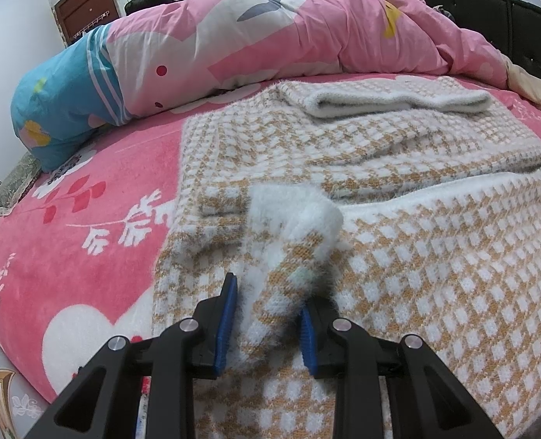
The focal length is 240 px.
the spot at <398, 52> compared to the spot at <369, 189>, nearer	the spot at <369, 189>
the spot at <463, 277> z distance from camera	8.5 cm
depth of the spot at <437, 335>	7.4 cm
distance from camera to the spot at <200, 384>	8.0 cm
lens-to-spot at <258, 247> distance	10.6 cm
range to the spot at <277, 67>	34.9 cm
